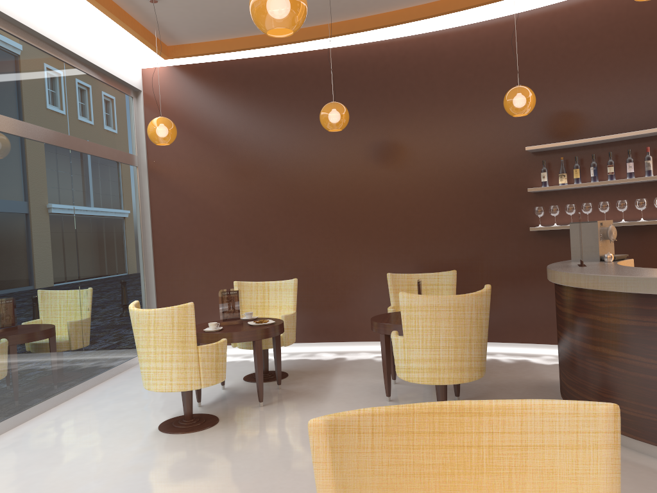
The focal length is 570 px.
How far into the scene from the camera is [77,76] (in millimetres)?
6085

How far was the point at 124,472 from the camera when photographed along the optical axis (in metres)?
3.68

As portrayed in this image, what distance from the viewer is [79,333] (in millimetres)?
5840

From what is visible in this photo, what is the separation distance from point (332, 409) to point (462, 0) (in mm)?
4544

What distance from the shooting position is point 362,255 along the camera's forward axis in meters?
7.11

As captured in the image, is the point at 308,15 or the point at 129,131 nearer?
the point at 308,15

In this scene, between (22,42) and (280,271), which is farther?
(280,271)

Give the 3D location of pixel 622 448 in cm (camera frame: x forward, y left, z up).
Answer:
(359, -185, -127)

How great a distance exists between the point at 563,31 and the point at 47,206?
558 cm

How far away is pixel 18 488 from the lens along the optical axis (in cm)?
352

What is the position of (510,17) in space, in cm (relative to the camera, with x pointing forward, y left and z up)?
(637, -204, 256)

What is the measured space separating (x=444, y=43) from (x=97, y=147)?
4185 millimetres

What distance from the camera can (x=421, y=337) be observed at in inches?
158

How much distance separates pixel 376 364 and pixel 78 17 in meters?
4.85

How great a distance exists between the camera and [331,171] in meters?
7.17

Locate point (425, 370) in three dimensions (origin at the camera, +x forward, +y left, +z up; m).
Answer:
(4.04, -0.69, -0.88)

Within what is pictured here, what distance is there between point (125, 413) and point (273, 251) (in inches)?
115

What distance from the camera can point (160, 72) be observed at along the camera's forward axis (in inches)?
294

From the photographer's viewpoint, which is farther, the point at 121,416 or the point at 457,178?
the point at 457,178

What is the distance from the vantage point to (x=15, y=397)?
483 centimetres

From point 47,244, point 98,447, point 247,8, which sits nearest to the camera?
point 98,447

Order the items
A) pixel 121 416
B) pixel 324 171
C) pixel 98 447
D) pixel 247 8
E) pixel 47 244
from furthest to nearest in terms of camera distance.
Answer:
pixel 324 171
pixel 247 8
pixel 47 244
pixel 121 416
pixel 98 447

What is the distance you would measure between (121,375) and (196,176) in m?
2.64
